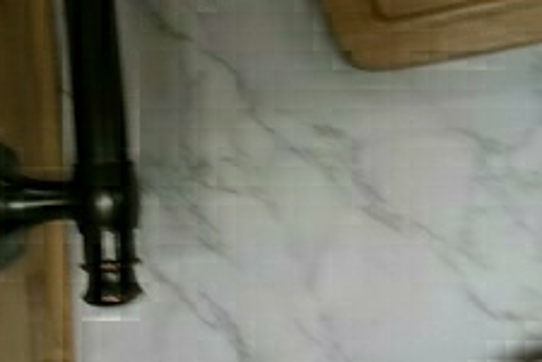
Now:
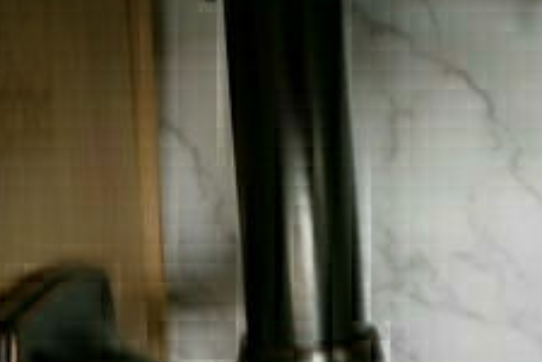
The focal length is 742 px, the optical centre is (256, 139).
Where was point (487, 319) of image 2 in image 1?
[239, 193]
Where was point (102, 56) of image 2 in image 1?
[23, 48]
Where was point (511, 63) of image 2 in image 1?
[249, 55]
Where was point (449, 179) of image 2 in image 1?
[218, 118]
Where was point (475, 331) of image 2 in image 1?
[233, 200]
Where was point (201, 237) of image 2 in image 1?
hidden
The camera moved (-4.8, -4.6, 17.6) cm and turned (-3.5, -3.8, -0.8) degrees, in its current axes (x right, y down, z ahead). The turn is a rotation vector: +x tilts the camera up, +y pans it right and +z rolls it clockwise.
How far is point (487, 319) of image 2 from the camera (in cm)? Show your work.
In image 1: (239, 193)
Lens distortion: small
Corrected for the turn = (239, 193) rotated by (3.5, 3.8, 0.8) degrees = (288, 148)
Disparity in x = 288 − 487 = -199 px
Pixels from centre = 288 − 256 = 32 px
Depth = (focal length × move right − pixels from centre × move ahead) ÷ disparity = (742 × (-4.8) − 32 × 17.6) ÷ (-199) = (-3561.6 − 563.2) ÷ (-199) = -4124.8 ÷ (-199) = 20.7 cm
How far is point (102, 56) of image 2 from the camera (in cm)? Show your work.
In image 1: (23, 48)
Lens distortion: small
Corrected for the turn = (23, 48) rotated by (3.5, 3.8, 0.8) degrees = (76, 1)
Disparity in y = 1 − 56 = -55 px
Pixels from centre = 1 − 139 = -138 px
Depth = (focal length × move down − pixels from centre × move ahead) ÷ disparity = (742 × (-4.6) − (-138) × 17.6) ÷ (-55) = (-3413.2 − (-2428.8)) ÷ (-55) = -984.4 ÷ (-55) = 17.9 cm
